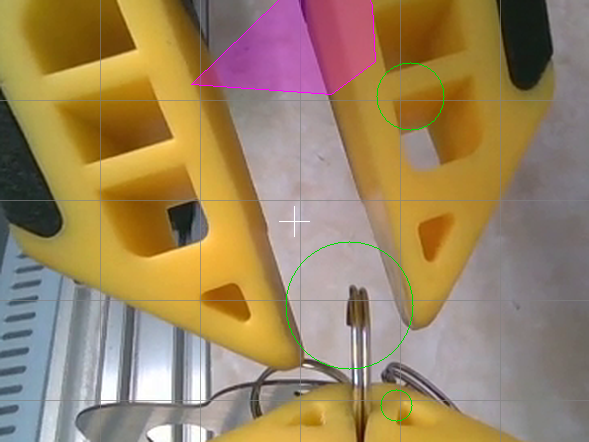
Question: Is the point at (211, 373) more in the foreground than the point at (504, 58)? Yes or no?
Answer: no

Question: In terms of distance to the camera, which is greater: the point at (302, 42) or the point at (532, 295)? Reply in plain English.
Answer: I'd go with the point at (302, 42).

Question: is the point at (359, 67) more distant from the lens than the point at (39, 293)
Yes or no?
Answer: no

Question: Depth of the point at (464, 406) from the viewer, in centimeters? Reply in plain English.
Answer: About 33.0 cm.

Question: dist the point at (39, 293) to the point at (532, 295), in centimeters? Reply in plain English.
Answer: About 29.2 cm, straight-line.

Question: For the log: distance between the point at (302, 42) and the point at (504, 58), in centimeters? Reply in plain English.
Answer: They're about 44.1 cm apart.

